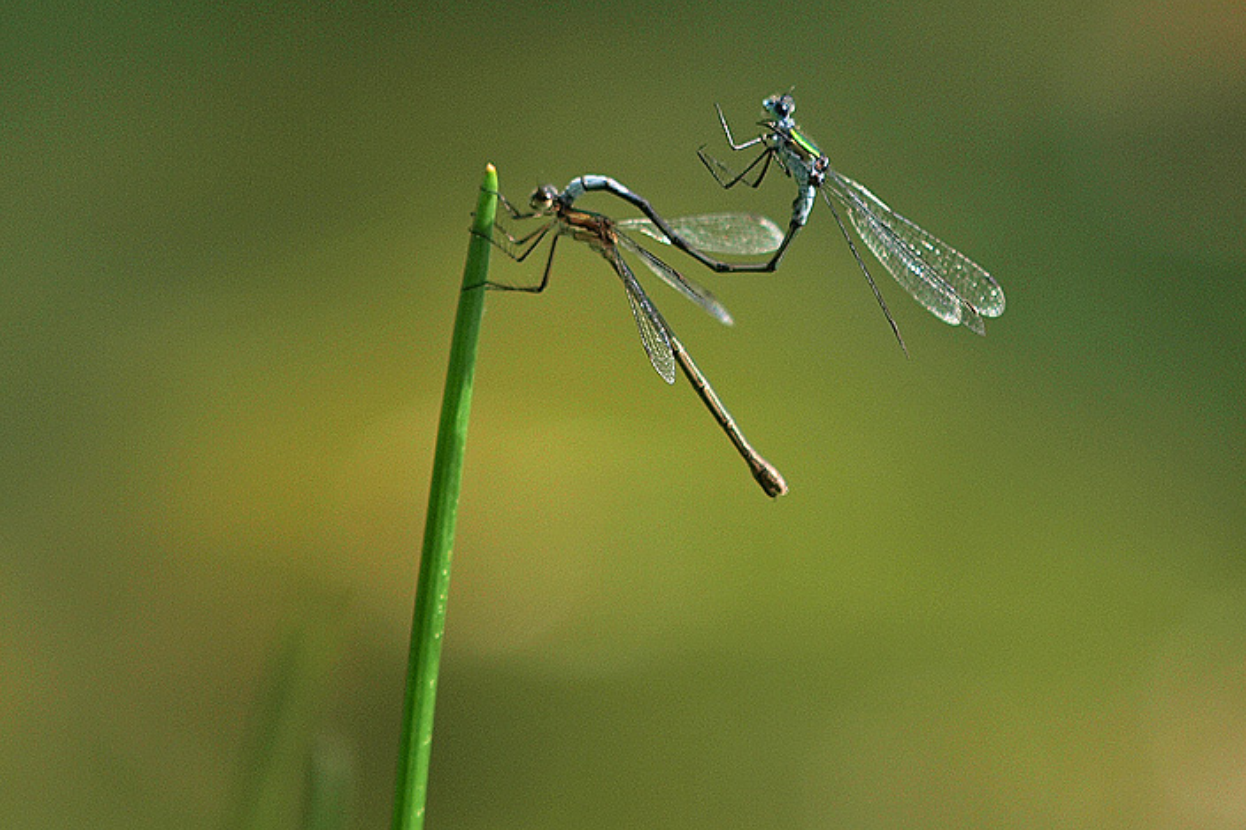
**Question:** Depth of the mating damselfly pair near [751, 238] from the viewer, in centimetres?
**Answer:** ~17.4 centimetres

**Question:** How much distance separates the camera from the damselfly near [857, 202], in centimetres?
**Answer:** ~19.5 centimetres

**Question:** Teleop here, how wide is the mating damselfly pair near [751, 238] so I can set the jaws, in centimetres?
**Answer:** ~4.7 centimetres

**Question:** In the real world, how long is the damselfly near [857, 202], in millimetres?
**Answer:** ~44 millimetres

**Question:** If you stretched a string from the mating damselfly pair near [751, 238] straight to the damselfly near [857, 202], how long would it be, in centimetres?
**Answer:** ~2.4 centimetres

